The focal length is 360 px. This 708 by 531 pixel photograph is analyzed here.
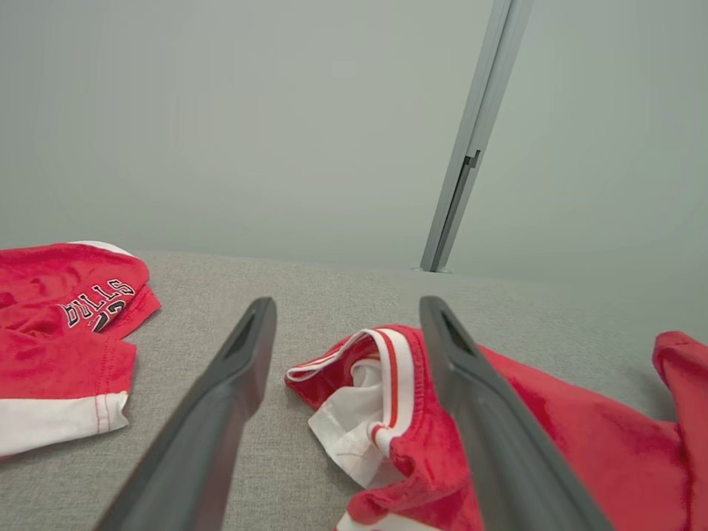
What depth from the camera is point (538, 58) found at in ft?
2.153

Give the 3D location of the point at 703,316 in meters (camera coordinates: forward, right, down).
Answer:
(0.525, 0.534, 0.077)

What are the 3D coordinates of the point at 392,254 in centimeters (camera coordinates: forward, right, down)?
(78.5, 8.4, -2.2)

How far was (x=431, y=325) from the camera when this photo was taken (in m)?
0.093

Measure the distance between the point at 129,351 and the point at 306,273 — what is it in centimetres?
21.8

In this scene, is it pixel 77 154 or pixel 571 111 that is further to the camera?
pixel 571 111

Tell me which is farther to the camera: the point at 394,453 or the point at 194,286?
the point at 194,286

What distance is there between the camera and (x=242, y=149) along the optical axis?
2.108 ft

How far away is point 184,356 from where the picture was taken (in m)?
0.266

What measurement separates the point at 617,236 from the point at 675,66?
1.186 ft

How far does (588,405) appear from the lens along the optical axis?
21.8 cm

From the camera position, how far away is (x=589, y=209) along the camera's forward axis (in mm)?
809

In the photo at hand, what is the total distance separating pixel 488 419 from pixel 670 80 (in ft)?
3.143

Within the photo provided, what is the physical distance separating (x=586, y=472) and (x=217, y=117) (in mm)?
663

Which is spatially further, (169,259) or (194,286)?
(169,259)

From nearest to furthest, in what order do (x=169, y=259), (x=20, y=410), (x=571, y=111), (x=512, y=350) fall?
(x=20, y=410) → (x=512, y=350) → (x=169, y=259) → (x=571, y=111)

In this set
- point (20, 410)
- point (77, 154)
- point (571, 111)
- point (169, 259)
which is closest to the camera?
point (20, 410)

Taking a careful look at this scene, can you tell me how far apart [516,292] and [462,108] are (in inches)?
15.05

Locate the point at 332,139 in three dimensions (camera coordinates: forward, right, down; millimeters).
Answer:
(660, -38, -226)

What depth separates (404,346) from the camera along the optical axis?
0.599 ft

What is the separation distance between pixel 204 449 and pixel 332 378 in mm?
161

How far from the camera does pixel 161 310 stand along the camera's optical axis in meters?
0.313

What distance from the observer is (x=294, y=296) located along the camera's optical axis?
36.8cm
